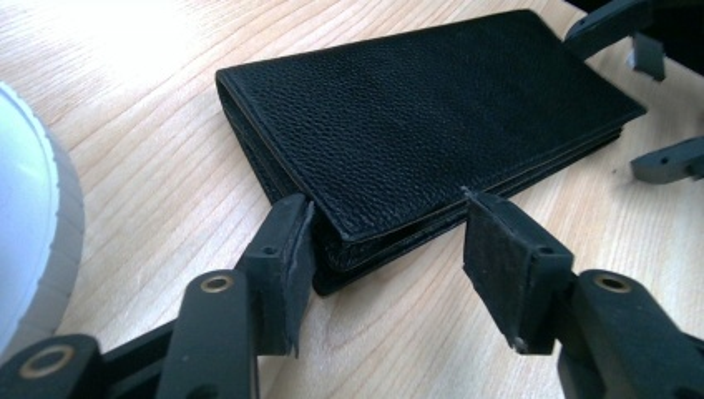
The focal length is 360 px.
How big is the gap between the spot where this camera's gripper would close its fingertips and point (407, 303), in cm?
3.4

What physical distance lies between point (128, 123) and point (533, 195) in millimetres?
174

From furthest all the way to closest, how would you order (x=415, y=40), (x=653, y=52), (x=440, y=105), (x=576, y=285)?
1. (x=653, y=52)
2. (x=415, y=40)
3. (x=440, y=105)
4. (x=576, y=285)

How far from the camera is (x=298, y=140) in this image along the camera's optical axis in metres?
0.108

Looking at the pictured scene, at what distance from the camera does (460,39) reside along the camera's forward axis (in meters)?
0.179

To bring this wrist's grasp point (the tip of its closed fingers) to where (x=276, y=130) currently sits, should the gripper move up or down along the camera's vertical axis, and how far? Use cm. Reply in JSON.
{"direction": "up", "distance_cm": 2.9}

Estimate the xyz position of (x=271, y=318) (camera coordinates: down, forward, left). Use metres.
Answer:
(0.024, 0.071, 0.016)

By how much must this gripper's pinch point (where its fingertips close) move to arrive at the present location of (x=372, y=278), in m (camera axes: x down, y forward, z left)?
(0.021, 0.015, 0.002)

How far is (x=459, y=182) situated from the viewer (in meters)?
0.113

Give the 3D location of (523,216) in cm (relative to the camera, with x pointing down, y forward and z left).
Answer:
(0.4, 8.2, -3.9)

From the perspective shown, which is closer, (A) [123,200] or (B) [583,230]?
(A) [123,200]

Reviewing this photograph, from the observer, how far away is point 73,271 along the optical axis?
10.9 centimetres

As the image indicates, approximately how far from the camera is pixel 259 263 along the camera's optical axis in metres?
0.070

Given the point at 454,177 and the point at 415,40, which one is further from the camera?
the point at 415,40

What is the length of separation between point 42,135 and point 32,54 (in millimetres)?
60

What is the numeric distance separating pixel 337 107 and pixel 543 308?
0.288 ft

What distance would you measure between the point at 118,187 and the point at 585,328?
14.1 centimetres

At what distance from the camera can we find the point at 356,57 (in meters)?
0.152

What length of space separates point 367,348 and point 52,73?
0.532 feet

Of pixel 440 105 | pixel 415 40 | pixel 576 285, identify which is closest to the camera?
pixel 576 285

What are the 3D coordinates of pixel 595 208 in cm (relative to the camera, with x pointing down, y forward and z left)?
(0.4, 16.7, -11.3)

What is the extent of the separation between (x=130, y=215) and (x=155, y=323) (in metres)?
0.039

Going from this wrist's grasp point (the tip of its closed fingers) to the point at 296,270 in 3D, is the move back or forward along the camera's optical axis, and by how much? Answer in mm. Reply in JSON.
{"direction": "back", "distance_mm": 37}

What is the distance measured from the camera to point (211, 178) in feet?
0.445

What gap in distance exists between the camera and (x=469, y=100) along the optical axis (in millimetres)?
153

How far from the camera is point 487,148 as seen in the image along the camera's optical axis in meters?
0.132

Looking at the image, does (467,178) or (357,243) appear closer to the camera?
(357,243)
